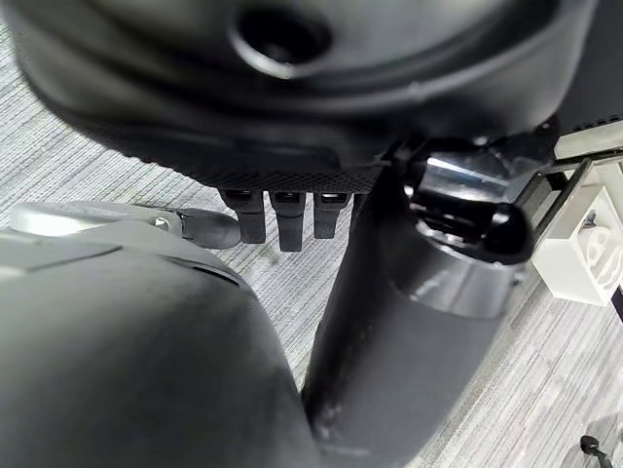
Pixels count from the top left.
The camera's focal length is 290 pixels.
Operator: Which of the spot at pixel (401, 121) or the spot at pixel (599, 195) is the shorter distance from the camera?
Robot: The spot at pixel (401, 121).
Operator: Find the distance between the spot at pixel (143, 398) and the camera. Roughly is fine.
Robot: 3 in.
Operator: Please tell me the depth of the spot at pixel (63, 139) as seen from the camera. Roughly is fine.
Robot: 20 in.
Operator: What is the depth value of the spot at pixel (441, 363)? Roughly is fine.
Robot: 3 in.
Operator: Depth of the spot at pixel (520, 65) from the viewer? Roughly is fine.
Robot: 2 in.
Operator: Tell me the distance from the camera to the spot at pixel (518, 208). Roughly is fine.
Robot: 3 in.
